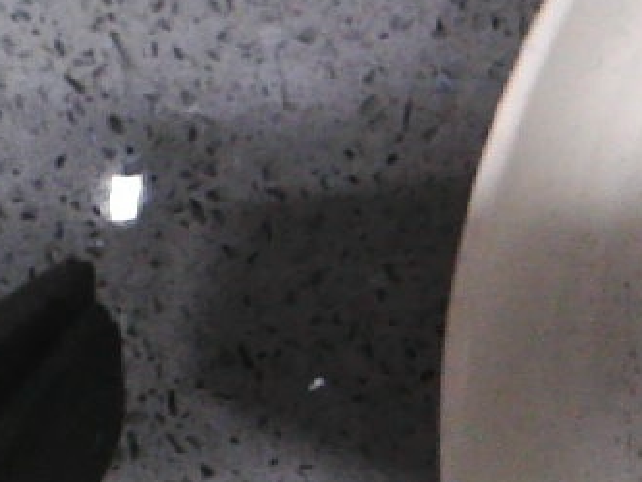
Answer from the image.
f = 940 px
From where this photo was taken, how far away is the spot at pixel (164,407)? 0.142 metres
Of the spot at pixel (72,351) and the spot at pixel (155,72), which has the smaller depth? The spot at pixel (72,351)
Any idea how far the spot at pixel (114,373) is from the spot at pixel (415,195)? 0.045 metres
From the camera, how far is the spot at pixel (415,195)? 0.132 metres
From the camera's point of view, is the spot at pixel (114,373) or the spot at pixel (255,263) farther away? The spot at pixel (255,263)
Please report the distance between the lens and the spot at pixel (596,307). 0.125 metres
